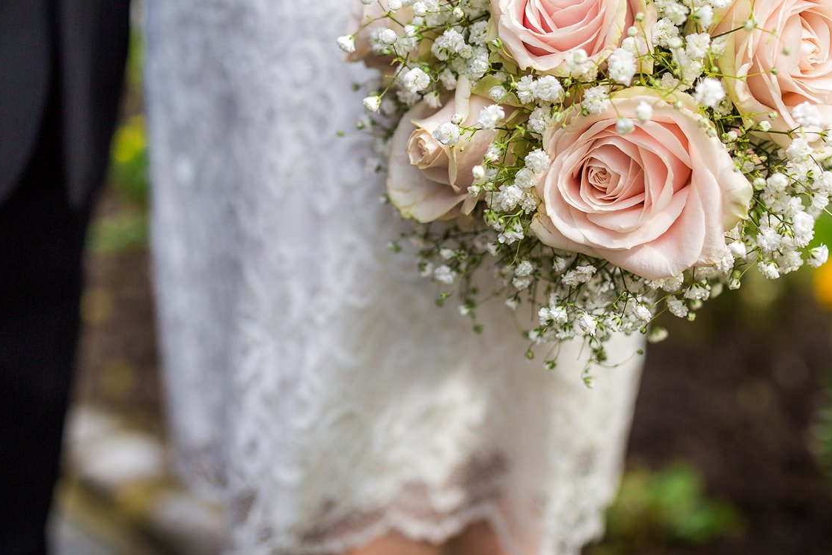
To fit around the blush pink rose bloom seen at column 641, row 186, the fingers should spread 3 inches.
